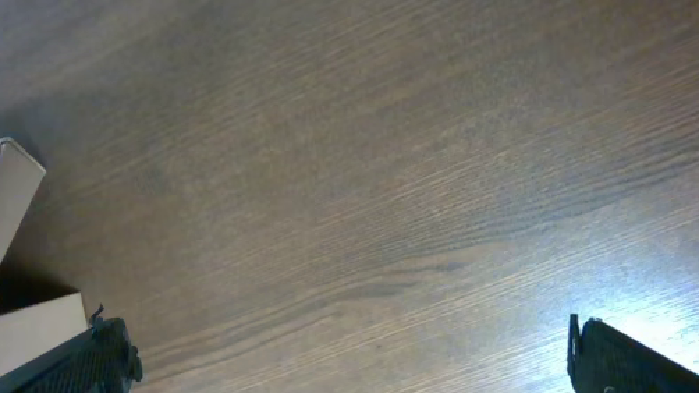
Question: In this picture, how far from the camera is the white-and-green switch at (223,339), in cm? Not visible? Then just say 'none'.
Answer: none

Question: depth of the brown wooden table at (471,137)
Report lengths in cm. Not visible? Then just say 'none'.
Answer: approximately 33.7 cm

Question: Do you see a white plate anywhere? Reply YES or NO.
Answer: NO

